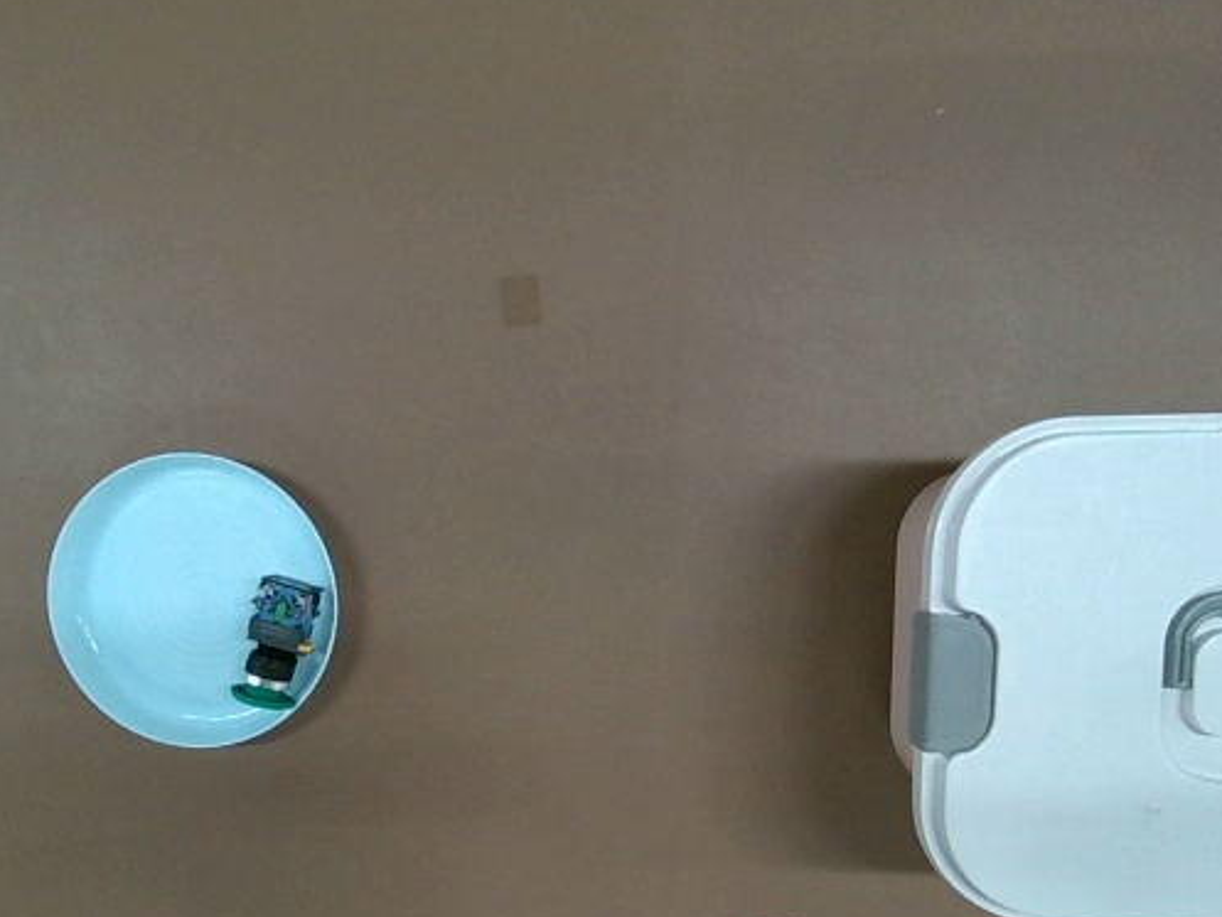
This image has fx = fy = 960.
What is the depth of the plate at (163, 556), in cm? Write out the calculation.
Physical size ~ 18.5 cm
Edges: (193, 453), (193, 746)
Size in the image = 746 - 453 = 293 px
Distance from the camera = focal length * physical size / size in the image = 960 * 18.5 / 293 = 60.6 cm
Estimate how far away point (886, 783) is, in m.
0.595
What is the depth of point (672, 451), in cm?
57.8
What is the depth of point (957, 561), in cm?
42.4
